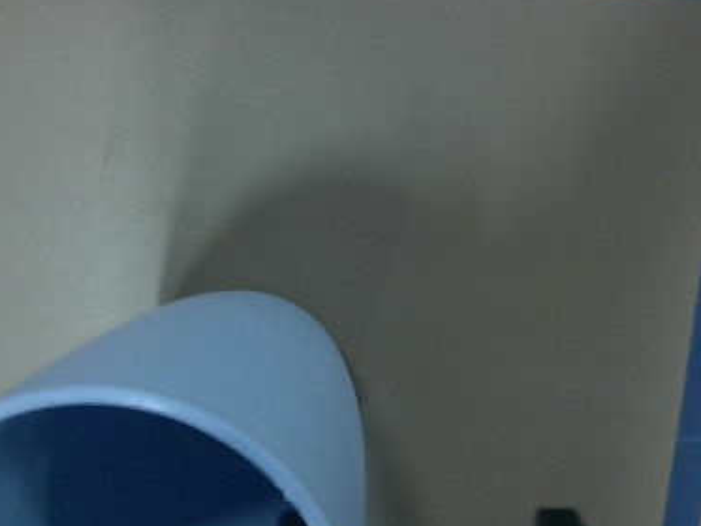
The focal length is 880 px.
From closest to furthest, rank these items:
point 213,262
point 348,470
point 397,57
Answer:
point 348,470 < point 397,57 < point 213,262

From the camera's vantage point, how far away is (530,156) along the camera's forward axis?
224mm

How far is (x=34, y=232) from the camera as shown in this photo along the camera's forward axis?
0.801 ft

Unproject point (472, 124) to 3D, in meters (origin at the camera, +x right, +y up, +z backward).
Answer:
(0.031, 0.035, -0.223)

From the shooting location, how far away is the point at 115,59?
22.8 cm

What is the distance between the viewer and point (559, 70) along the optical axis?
0.217 meters

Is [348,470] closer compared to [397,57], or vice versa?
[348,470]

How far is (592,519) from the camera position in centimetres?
25.3

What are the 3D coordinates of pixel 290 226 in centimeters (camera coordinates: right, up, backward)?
(-1.6, 1.0, -23.6)

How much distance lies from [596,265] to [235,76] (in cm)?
10.6

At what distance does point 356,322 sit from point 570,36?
0.307ft

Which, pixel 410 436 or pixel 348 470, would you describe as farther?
pixel 410 436

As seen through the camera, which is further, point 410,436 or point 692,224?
point 410,436

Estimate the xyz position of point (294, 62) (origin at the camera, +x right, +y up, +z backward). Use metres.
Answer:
(-0.014, 0.051, -0.223)

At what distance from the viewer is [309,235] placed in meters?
0.236

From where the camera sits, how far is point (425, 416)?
0.249 metres

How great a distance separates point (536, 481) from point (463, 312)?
55mm

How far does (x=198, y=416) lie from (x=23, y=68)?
0.130 metres

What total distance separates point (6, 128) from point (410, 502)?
15.4 cm

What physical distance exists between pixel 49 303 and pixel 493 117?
0.437ft

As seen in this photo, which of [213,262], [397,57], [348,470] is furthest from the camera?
[213,262]

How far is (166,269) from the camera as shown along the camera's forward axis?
243 millimetres

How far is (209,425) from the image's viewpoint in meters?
0.145
